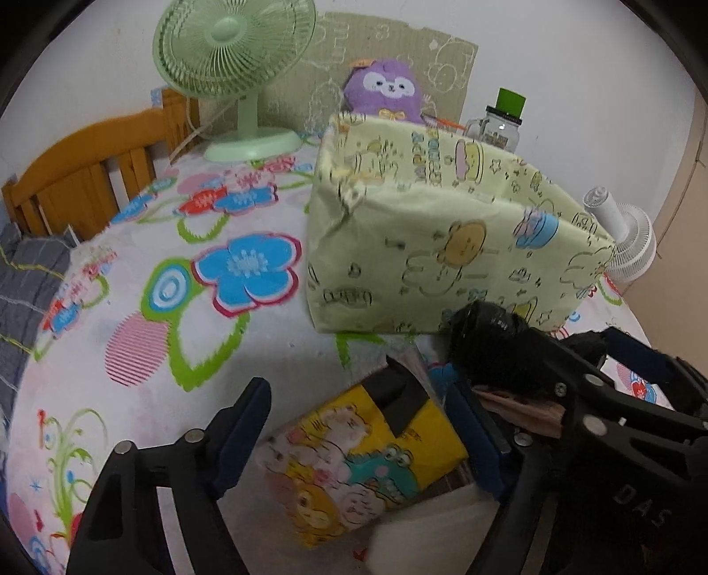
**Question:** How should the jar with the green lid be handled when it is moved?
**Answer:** It should be gripped firmly around its body and kept upright rather than lifted by its lid.

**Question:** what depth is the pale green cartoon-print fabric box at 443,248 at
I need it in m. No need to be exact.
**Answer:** 0.11

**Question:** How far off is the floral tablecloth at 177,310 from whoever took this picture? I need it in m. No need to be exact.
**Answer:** 0.16

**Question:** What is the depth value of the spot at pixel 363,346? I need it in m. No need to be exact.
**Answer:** 0.16

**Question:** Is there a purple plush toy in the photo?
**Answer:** Yes, a purple plush toy with a pale face is visible behind the fabric box.

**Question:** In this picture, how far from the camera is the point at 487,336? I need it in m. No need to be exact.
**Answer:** 0.12

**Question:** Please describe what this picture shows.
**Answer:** The picture shows a gripper over a table with a floral cloth, holding a yellow package with cartoon animals near a cartoon-print fabric box, with fans, a purple plush toy and a jar further back.

